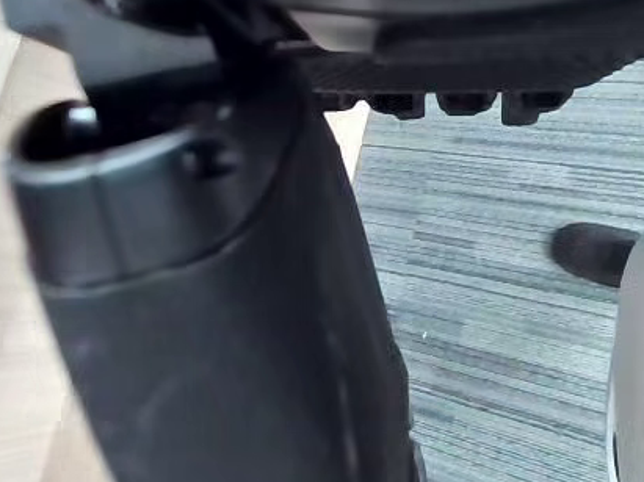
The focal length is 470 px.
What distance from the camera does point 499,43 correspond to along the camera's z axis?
0.06 metres

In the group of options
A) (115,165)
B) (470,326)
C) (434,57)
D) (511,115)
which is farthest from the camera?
(470,326)

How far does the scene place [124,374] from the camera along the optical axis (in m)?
0.05

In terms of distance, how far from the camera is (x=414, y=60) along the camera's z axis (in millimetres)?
67

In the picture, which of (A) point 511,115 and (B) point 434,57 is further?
(A) point 511,115

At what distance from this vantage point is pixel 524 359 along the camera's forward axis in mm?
561

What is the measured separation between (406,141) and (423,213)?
11.2 cm

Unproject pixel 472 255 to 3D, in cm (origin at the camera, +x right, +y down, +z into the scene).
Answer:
(19.8, 2.1, 60.7)

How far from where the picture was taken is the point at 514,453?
0.56 m

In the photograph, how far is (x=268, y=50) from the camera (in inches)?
2.47

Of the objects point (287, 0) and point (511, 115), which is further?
point (511, 115)

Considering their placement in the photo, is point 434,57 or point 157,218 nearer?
point 157,218

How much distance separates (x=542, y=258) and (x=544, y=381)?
0.14 metres

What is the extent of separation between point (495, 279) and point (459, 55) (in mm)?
566

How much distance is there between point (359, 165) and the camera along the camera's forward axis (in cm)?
71.0

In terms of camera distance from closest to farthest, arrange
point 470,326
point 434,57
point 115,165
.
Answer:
1. point 115,165
2. point 434,57
3. point 470,326

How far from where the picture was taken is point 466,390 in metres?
0.59

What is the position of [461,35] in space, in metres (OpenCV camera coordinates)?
(0.018, -0.026, 0.057)

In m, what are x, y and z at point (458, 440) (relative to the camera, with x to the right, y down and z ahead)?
(0.170, 0.249, 0.594)

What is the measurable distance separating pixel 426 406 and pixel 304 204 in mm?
619

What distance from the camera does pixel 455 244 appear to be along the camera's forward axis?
0.62 m

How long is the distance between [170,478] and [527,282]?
1.905 ft

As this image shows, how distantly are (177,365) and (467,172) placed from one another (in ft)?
2.03
